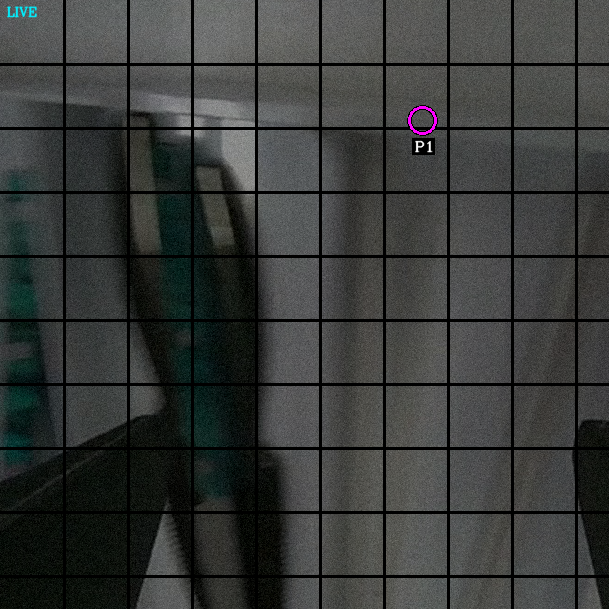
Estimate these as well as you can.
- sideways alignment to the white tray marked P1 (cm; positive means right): +1.2
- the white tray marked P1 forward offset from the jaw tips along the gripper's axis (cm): 8.7
